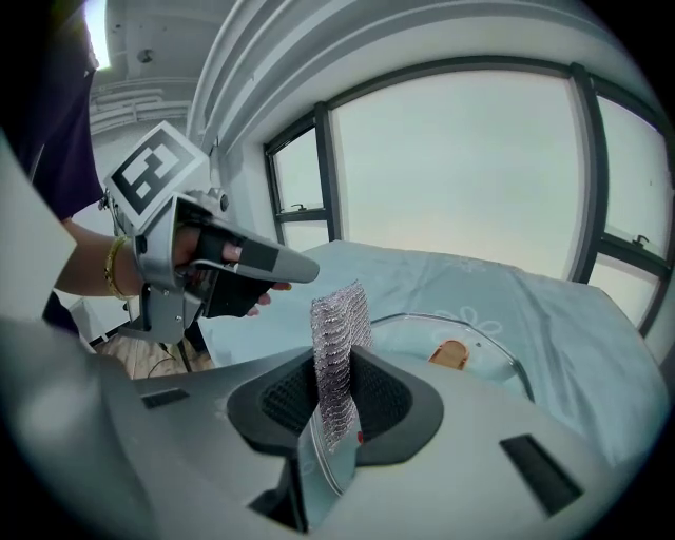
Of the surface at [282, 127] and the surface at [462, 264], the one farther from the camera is the surface at [282, 127].
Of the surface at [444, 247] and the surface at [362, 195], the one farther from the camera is the surface at [362, 195].
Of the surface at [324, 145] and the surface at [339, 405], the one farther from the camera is the surface at [324, 145].
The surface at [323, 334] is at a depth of 0.084 m.
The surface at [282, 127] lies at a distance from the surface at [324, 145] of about 0.621 m.
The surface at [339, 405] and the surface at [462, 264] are 0.617 m apart.
